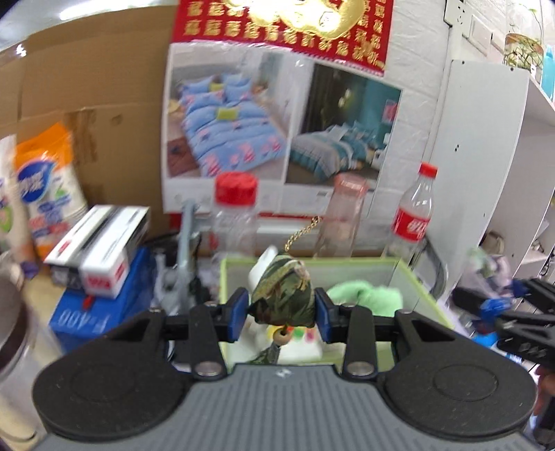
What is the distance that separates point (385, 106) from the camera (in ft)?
1.360

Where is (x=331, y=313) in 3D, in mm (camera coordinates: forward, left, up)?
(104, -19, -35)

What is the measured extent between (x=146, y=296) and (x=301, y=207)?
311 millimetres

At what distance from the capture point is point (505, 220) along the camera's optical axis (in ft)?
1.805

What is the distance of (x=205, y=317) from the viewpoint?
8.9cm

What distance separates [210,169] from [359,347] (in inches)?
15.05

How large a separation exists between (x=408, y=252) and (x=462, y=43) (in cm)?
46.5

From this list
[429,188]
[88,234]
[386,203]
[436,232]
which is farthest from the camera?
[386,203]

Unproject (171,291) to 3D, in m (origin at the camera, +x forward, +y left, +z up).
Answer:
(0.367, 0.178, -0.095)

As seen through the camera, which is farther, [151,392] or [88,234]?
[88,234]

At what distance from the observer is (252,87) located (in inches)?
13.78

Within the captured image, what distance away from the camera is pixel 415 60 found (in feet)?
1.248

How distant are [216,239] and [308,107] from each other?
0.256 meters

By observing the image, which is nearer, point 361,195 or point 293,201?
point 361,195

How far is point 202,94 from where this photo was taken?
0.335 metres

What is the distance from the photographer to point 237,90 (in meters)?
0.346

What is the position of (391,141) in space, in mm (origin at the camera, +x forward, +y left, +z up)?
(466, -210, 178)

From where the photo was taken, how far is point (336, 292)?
0.357m

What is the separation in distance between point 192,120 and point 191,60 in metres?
0.096

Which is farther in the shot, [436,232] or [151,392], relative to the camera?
[436,232]

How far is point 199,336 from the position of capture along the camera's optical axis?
75 mm

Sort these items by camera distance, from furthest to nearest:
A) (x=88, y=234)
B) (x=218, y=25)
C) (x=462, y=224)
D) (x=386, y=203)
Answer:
(x=386, y=203)
(x=462, y=224)
(x=218, y=25)
(x=88, y=234)

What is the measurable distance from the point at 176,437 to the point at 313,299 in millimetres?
96
